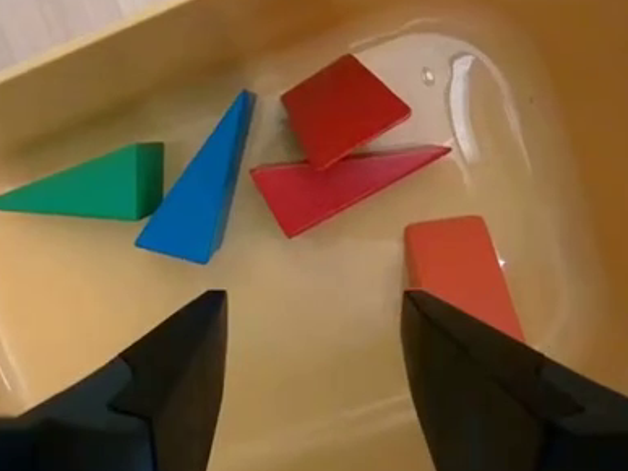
What's the sideways correction so the jaws line up with the green wedge @ (80, 182)? Tell me briefly. Answer: Estimate: 7.6 centimeters to the left.
Relative to where the hand is now, is the orange-red block @ (463, 275) left or right? Tell me briefly. Answer: Right.
is the blue wedge @ (200, 182) on the gripper's right side
(yes/no) Answer: no
What vertical offset, in the gripper frame, lies between the blue wedge @ (200, 182) and the gripper's approach axis? Tell me briefly. Answer: 0.5 centimeters up in the wrist view.
would 3 centimeters of forward travel leave the gripper short of the blue wedge @ (200, 182)
(yes/no) Answer: yes
How much farther forward along the approach axis is the green wedge @ (80, 182) than the fingertips? Tell me briefly. Answer: It's 8.2 centimeters.
How much more must the gripper move forward for its fingers to be level with the orange-red block @ (463, 275)? Tell me briefly. Answer: About 5.6 centimeters, forward only.
